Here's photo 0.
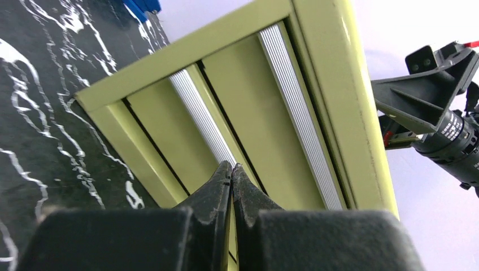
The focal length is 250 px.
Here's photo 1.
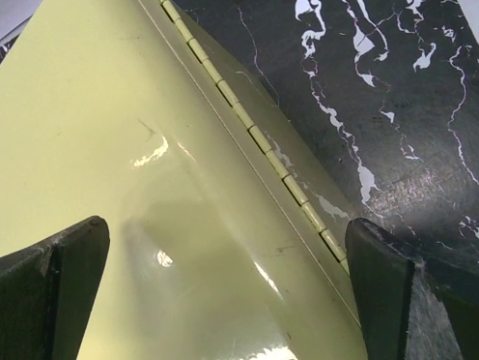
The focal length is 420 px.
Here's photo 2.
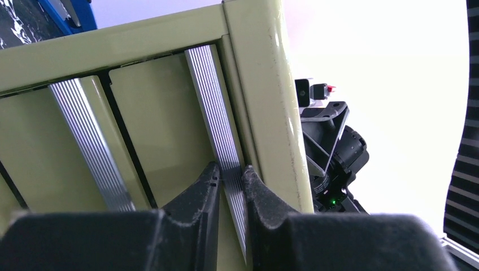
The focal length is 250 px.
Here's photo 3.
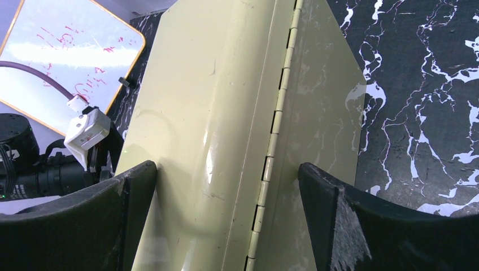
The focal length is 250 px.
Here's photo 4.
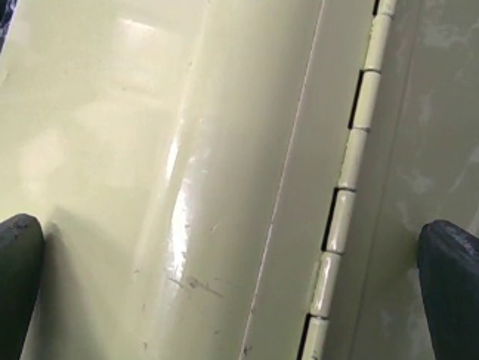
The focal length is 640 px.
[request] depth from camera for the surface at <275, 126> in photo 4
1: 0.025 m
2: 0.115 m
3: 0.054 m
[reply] 2
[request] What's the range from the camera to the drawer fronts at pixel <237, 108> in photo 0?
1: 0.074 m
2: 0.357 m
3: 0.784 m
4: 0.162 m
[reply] 4
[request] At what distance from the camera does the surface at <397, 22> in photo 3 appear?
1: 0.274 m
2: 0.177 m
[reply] 1
